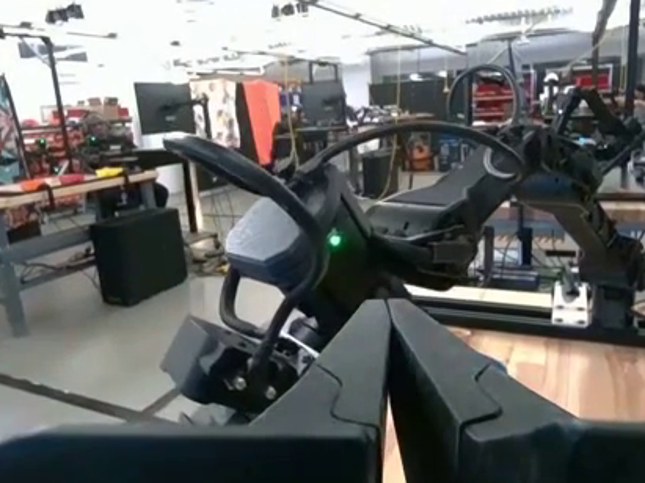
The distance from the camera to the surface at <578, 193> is 0.50 m.
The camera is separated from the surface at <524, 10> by 4.71 m.
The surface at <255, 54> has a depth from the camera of 5.32 m.
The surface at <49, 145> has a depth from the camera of 4.26 m.
